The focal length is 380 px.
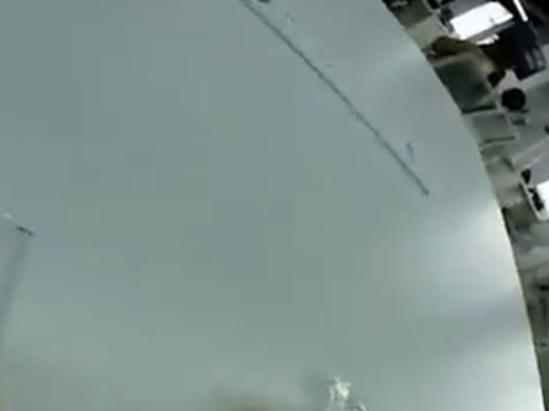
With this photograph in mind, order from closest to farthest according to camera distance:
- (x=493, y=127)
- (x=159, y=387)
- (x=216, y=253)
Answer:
(x=159, y=387) < (x=216, y=253) < (x=493, y=127)

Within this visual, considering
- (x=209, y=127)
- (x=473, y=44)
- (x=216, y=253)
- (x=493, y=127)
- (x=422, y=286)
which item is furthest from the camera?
(x=493, y=127)

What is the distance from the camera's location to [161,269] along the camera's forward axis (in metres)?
0.111

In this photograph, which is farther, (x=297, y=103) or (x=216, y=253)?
(x=297, y=103)

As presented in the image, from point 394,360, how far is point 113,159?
16.3 centimetres

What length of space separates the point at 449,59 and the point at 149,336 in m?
2.258

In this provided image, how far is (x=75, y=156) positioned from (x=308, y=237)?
0.351 feet

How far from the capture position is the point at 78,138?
10.8 cm

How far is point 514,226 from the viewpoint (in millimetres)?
3828

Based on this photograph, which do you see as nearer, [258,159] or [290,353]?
[290,353]

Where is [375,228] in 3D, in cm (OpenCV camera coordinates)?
(6.2, 1.4, 22.5)

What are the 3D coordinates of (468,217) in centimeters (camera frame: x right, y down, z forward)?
(25.0, 0.9, 44.0)

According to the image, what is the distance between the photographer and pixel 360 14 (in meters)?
0.490

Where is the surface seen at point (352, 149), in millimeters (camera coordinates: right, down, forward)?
(51, -39, 250)

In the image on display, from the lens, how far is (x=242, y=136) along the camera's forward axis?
0.556 feet

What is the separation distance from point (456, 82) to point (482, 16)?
15.538ft

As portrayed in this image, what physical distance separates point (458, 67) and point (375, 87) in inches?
74.46

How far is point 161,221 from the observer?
119 mm

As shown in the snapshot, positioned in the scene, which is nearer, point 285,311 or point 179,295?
point 179,295

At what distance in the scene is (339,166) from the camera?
0.225 metres

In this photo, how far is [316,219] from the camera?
0.598ft

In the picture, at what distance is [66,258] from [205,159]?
0.070 meters

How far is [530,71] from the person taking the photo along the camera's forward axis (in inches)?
111.58
